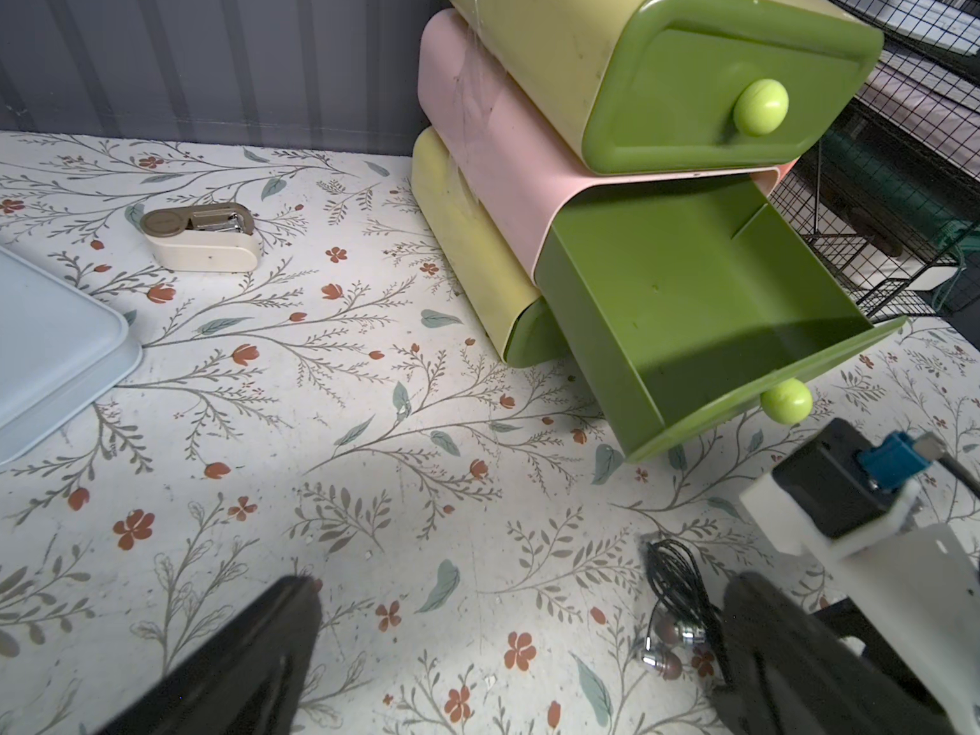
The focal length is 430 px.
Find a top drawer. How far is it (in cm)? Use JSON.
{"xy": [703, 69], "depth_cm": 19.1}
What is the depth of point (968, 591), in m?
0.161
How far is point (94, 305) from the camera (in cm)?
23.9
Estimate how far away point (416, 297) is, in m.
0.342
